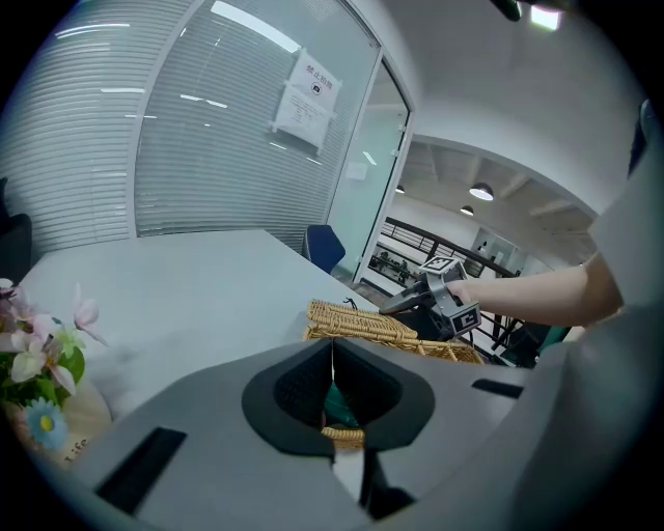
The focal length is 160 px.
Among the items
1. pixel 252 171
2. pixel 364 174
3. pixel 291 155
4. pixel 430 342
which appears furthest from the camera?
pixel 364 174

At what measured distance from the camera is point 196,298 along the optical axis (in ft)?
0.871

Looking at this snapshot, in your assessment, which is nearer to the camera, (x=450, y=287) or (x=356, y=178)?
(x=450, y=287)

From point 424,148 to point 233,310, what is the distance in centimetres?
456.0

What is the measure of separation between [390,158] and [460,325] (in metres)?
2.046

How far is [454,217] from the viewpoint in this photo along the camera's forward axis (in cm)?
306.6

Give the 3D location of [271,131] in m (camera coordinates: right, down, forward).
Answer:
(-0.266, -0.608, 0.571)

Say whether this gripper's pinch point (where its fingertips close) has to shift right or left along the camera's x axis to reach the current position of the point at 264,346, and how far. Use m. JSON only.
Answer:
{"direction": "left", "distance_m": 0.116}

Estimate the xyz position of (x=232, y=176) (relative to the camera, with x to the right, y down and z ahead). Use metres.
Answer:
(-0.414, -0.372, 0.563)

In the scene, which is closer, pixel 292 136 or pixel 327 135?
pixel 292 136

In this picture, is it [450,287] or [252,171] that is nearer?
[450,287]

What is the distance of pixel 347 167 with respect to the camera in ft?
3.370

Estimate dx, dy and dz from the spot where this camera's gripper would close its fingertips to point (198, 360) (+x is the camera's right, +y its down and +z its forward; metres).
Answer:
(-0.199, 0.089, 0.057)

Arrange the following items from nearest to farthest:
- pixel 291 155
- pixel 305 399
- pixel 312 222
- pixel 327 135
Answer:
pixel 305 399, pixel 291 155, pixel 327 135, pixel 312 222

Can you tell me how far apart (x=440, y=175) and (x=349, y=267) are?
3270 millimetres

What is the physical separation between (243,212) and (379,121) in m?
1.956

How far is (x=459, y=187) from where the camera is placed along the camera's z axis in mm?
2834

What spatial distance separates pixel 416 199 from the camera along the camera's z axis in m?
3.447

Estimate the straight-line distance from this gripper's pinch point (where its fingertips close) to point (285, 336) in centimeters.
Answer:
19.5

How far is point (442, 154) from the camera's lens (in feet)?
8.962

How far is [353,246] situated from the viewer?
6.864ft

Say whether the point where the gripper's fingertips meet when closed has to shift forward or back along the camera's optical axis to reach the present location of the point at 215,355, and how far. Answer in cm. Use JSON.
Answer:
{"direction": "forward", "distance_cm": 7.6}

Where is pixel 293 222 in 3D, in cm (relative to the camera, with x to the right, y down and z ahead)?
(-22.3, -25.2, 93.8)

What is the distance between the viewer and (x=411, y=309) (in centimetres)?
29.3

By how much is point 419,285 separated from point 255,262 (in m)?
0.449

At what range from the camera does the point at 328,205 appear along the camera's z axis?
110.5cm

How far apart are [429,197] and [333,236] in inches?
138.80
